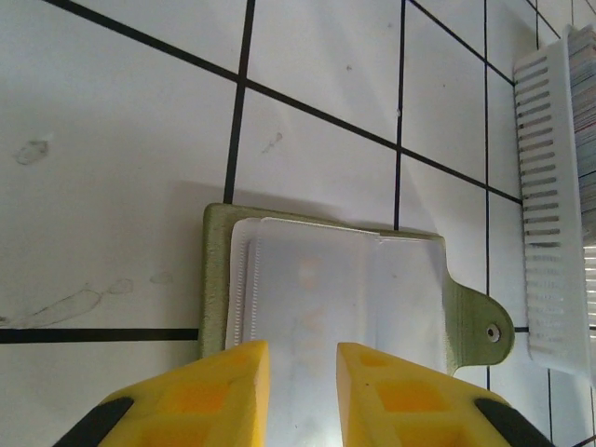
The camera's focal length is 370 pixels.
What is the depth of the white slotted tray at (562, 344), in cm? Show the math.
Real size ≈ 23.9 cm
Opposite edges: (545, 48), (563, 370)
Apparent size = √((563 − 545)² + (370 − 48)²) = 323 px
Depth = focal length × real size / apparent size = 370 × 23.9 / 323 = 27.4 cm
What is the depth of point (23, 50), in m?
0.11
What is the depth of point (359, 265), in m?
0.16
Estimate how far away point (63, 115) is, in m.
0.11
